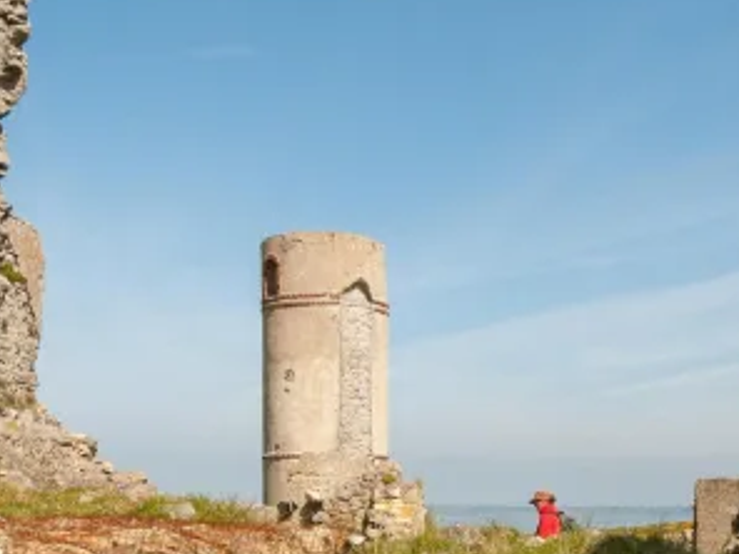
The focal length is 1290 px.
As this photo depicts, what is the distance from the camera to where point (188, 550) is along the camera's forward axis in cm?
1017

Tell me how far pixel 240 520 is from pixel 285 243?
8809 mm

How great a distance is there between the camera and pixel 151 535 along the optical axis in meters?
10.4

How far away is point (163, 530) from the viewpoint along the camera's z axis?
35.2 feet

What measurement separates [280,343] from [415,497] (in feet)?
29.4

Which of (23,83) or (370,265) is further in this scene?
(370,265)

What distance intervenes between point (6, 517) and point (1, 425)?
1.95 meters

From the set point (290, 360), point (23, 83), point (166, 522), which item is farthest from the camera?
point (290, 360)

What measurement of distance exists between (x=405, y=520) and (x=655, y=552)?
2440mm

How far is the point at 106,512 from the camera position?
42.5ft

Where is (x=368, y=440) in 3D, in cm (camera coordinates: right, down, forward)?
(-2, 277, 2167)

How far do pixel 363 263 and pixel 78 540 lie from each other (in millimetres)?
12094

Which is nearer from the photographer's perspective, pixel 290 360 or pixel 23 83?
pixel 23 83

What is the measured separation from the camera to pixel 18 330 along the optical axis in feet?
46.3

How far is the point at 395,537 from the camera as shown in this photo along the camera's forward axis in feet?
40.5

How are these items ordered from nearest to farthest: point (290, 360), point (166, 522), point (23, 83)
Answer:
1. point (166, 522)
2. point (23, 83)
3. point (290, 360)

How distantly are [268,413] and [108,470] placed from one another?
24.7 ft

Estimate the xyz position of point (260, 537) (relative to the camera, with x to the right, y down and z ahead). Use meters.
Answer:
(-0.96, 2.29, 11.22)

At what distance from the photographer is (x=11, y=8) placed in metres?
14.0

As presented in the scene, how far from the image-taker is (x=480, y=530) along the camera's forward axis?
12762mm

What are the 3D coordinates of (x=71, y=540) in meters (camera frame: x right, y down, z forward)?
(-2.31, 2.04, 9.90)

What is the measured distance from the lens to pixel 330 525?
1315 cm
